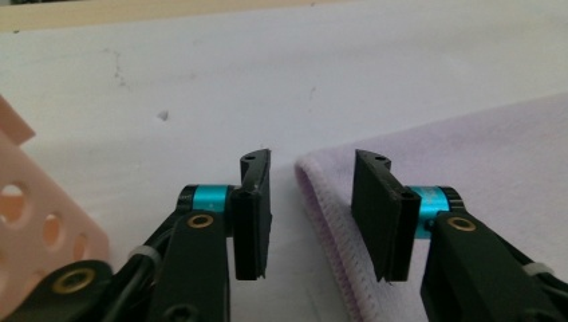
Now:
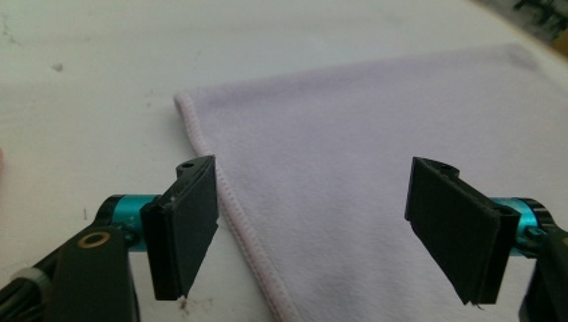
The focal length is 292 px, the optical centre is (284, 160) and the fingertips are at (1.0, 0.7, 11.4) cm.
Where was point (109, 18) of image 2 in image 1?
[214, 47]
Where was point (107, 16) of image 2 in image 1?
[213, 46]
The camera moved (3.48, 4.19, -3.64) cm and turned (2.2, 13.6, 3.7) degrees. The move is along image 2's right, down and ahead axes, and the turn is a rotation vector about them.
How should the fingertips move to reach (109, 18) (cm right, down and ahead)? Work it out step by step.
Same point in image 1: (214, 47)
Lens distortion: small
Without the rotation = (214, 47) rotated by (-2.2, -13.6, -3.7) degrees = (129, 57)
Parallax in y = 57 - 18 = 39 px
Pixels from centre = 57 - 160 = -103 px
Depth = (focal length * move down - pixels from centre * move ahead) / parallax = (292 * 4.19 - (-103) * (-3.64)) / 39 = (1223.48 - 374.92) / 39 = 848.56 / 39 = 21.8 cm
Right of the camera ~ -13.3 cm
Down from the camera ~ -10.7 cm
From the fingertips = (right, down, depth) - fingertips = (-13.3, -10.7, 21.8) - (1.0, 0.7, 11.4) = (-14.3, -11.4, 10.4) cm
Would closing now pinch that exact spot? no
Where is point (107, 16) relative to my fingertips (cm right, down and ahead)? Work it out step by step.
Same point in image 1: (213, 46)
Lens distortion: small
Without the rotation = (213, 46) rotated by (-2.2, -13.6, -3.7) degrees = (127, 56)
Parallax in y = 56 - 16 = 40 px
Pixels from centre = 56 - 160 = -104 px
Depth = (focal length * move down - pixels from centre * move ahead) / parallax = (292 * 4.19 - (-104) * (-3.64)) / 40 = (1223.48 - 378.56) / 40 = 844.92 / 40 = 21.1 cm
Right of the camera ~ -13.0 cm
Down from the camera ~ -10.6 cm
From the fingertips = (right, down, depth) - fingertips = (-13.0, -10.6, 21.1) - (1.0, 0.7, 11.4) = (-14.0, -11.3, 9.7) cm
Would closing now pinch that exact spot? no
